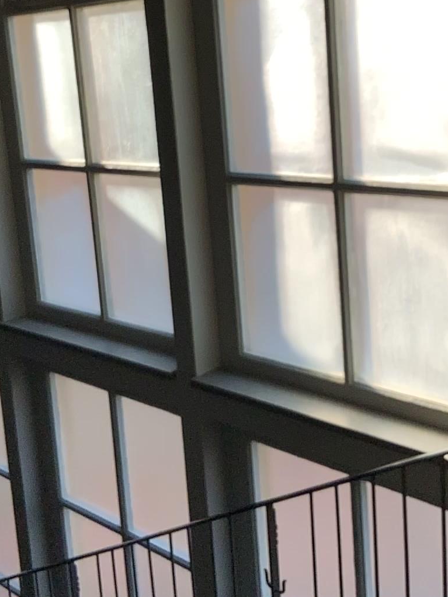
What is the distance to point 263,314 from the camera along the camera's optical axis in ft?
14.0

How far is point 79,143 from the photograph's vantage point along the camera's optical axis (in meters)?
4.92

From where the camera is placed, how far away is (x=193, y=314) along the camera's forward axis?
14.1 feet

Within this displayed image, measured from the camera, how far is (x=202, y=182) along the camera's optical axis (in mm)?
4183

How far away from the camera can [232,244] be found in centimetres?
428

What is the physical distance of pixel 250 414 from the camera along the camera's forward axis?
4.13 meters

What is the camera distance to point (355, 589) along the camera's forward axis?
3.48 m

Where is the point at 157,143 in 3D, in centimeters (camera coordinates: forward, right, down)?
(421, -30, -70)

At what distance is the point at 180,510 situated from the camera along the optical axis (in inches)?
186

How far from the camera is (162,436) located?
481cm
